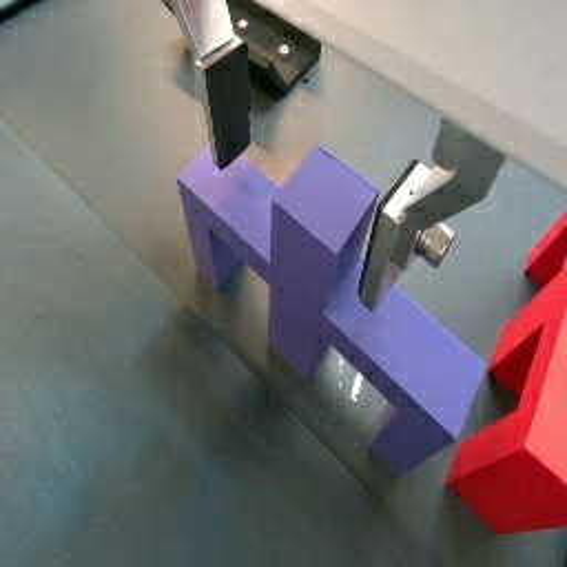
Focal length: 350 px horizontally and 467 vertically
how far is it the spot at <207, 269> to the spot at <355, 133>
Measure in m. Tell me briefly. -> roughly 0.163 metres
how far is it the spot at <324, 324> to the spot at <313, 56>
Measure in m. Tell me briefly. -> roughly 0.250 metres
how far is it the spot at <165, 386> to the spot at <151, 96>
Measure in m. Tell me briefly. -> roughly 0.208 metres
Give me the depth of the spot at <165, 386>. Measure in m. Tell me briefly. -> Close to 0.204 metres.
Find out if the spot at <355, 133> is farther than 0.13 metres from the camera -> yes
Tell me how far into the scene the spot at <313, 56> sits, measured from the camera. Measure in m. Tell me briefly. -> 0.330 metres.
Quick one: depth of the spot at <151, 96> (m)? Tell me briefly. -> 0.310 metres.
